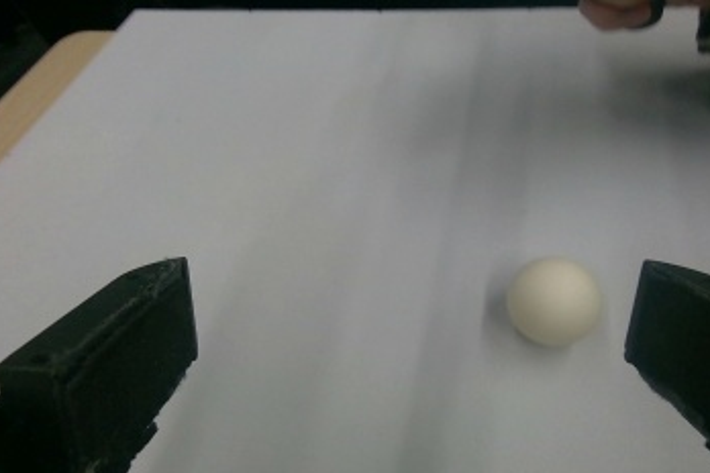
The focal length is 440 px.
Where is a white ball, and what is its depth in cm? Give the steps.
Location: (553, 294)
Edge pixels: (506, 301), (600, 301)
Apparent size = 600 - 506 = 94 px
Actual size ≈ 3.9 cm
Depth = focal length · actual size / apparent size = 440 · 3.9 / 94 = 18.3 cm
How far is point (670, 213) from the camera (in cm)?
24.0
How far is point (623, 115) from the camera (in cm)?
28.5
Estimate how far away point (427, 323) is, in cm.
22.1
